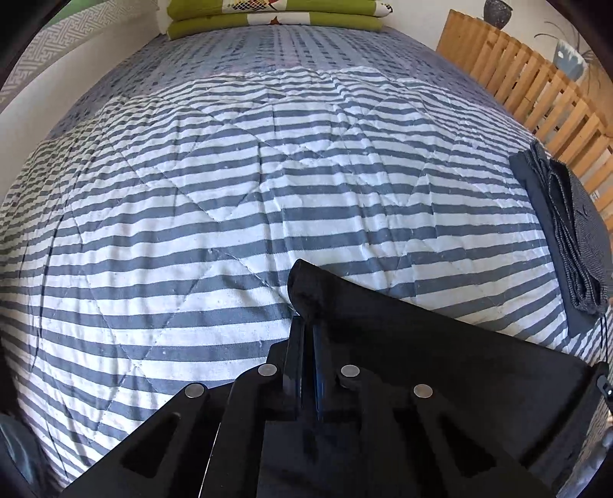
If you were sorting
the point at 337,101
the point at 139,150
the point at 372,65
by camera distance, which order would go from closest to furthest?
the point at 139,150, the point at 337,101, the point at 372,65

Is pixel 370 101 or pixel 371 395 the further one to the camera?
pixel 370 101

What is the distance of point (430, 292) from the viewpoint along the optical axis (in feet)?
0.47

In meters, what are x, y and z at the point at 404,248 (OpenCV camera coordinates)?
(0.070, -0.006, 0.158)

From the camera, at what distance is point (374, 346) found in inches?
4.68

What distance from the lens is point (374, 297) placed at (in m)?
0.13

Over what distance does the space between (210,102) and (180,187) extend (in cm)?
14.3

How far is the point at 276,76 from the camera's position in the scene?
267 millimetres

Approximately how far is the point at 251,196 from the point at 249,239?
0.04 meters

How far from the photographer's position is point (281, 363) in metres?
0.08

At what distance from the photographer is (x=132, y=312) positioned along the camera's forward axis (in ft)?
0.42

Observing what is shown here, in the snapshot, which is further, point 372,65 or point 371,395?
point 372,65

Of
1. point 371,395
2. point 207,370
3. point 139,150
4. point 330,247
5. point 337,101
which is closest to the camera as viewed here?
point 371,395

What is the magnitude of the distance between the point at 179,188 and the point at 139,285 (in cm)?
8.9

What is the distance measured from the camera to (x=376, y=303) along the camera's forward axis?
132mm

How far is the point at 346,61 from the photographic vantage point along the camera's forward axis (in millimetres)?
346

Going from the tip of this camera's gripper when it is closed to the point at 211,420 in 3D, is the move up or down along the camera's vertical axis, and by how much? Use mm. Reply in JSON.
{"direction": "down", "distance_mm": 18}

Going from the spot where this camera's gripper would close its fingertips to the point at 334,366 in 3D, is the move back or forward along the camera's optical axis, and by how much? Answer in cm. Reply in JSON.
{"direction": "back", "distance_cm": 5.1}

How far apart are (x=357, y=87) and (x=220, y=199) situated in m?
0.25

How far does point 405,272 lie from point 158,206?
20.0 centimetres

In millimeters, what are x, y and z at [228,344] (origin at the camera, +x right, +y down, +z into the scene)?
(-47, 53, 127)

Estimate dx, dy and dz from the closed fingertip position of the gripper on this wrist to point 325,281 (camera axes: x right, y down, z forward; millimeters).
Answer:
(11, -20, 6)

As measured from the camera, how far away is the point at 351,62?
348mm

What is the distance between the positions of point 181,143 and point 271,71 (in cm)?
21.0

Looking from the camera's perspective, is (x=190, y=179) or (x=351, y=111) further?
(x=351, y=111)

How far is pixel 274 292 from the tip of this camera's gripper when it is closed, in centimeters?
2.6

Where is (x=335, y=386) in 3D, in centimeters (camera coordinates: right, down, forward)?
(1.0, 4.5, 7.1)
